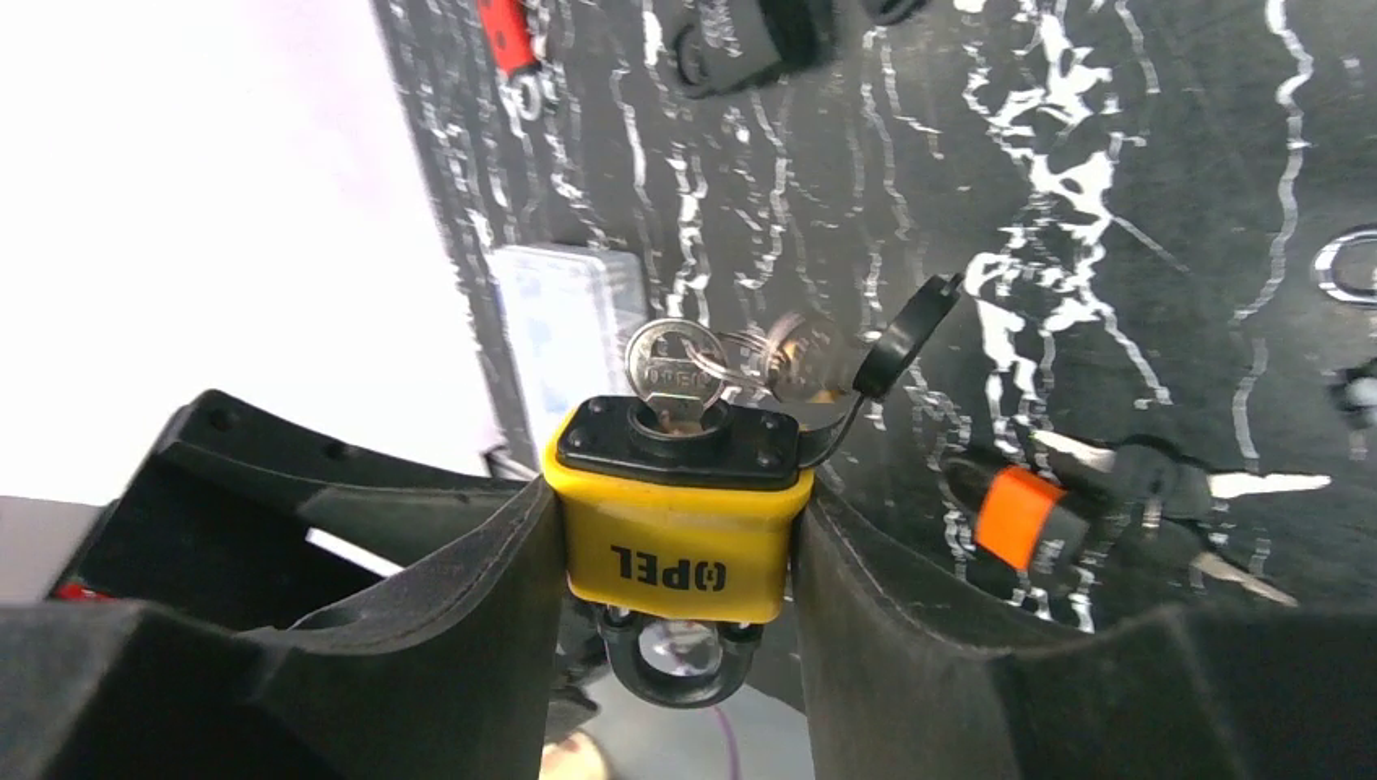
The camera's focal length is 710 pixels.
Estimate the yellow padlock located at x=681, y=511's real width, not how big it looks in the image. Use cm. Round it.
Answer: Best guess: 4 centimeters.
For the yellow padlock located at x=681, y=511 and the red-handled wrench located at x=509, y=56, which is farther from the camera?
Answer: The red-handled wrench is the more distant one.
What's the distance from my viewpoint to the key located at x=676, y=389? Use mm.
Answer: Looks like 129 millimeters.
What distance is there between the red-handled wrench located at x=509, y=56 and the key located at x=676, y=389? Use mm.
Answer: Somewhere around 445 millimeters.
